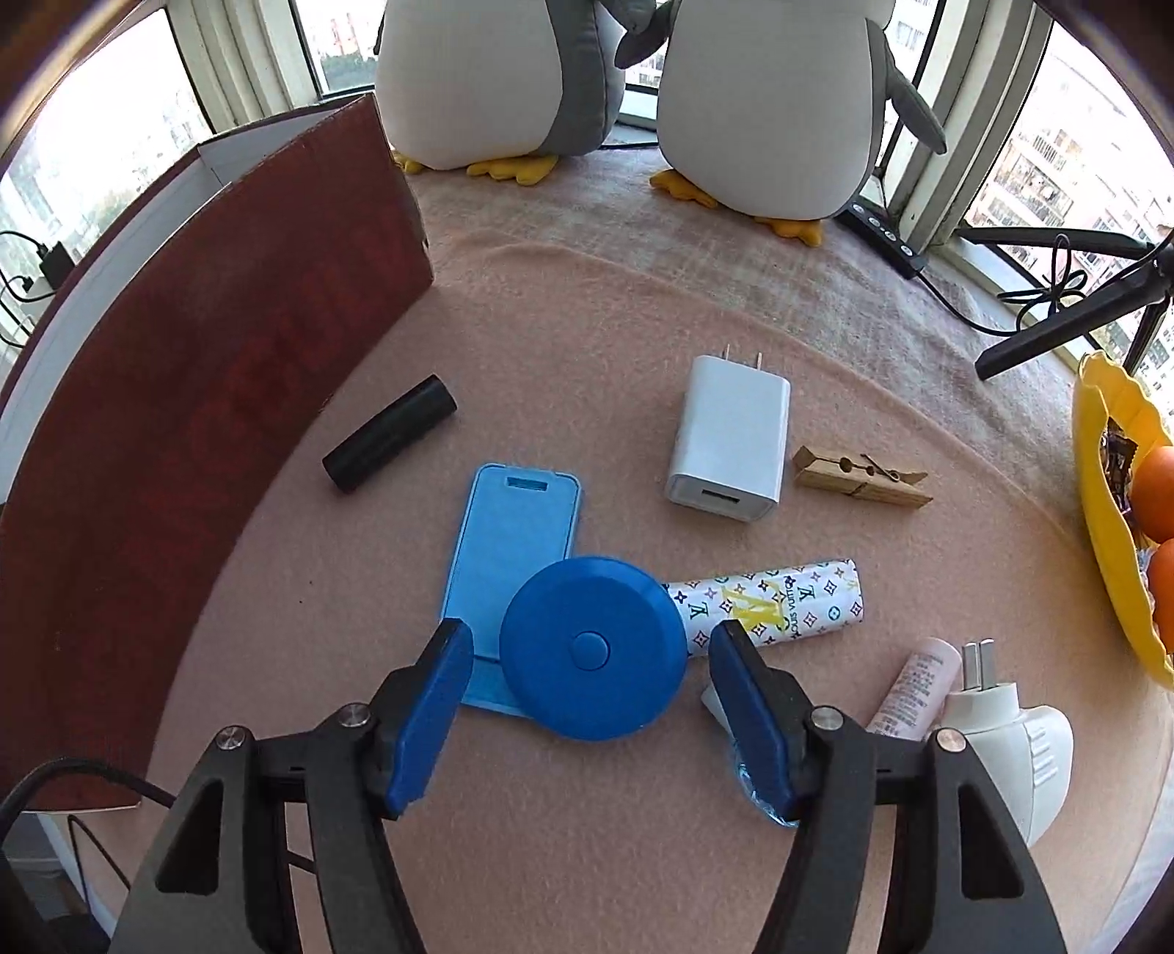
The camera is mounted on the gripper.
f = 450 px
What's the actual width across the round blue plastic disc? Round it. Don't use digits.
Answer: Five centimetres.
